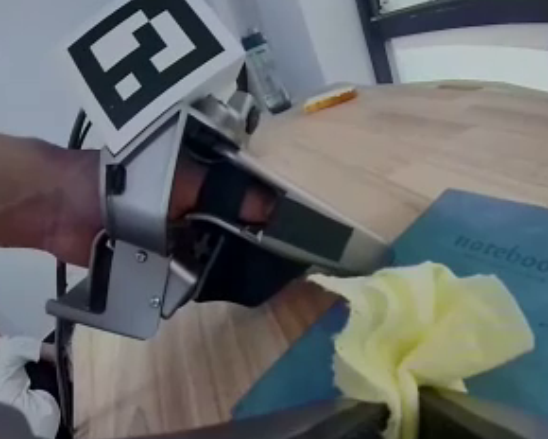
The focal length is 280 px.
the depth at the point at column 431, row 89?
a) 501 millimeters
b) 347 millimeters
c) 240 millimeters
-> a)
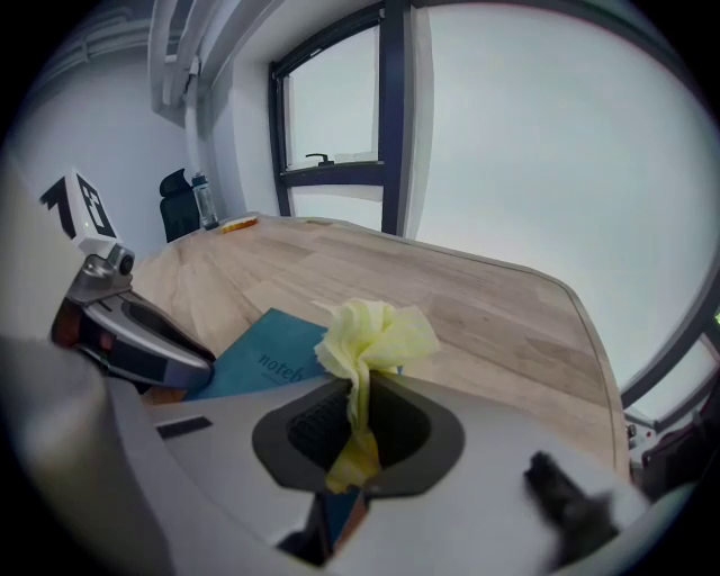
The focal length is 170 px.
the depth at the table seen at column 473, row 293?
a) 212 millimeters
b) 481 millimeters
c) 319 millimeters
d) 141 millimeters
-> a)
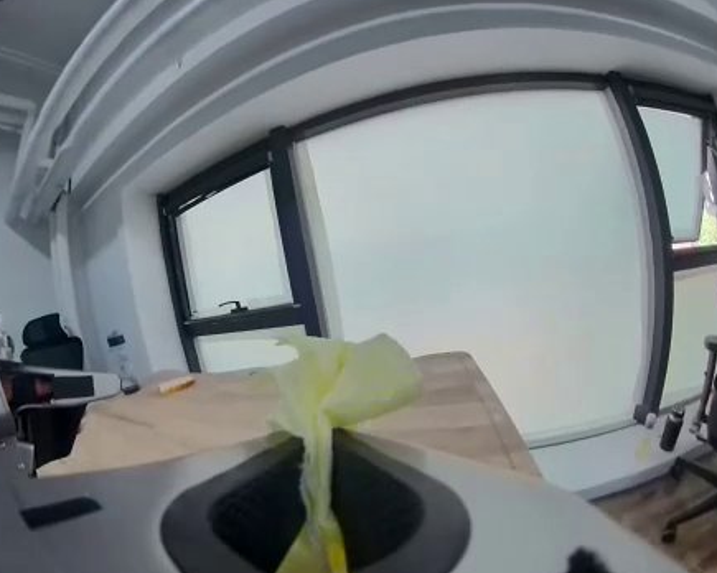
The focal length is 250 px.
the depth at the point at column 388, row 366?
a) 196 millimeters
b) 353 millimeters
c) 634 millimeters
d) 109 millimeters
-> d)
